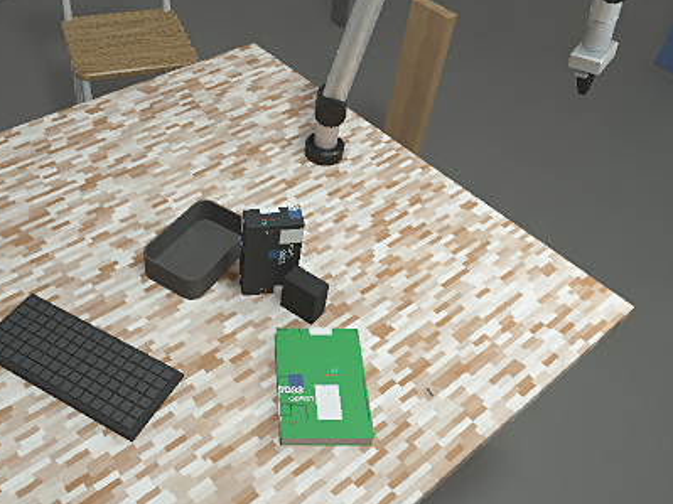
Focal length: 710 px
The segment joining the box @ 304,294 and the point at 500,496 has a length of 1.16 m.
Looking through the camera, the point at 613,12 is about 1.26 m away.
Relative to the camera, the box @ 304,294 sits at a depth of 1.16 m.
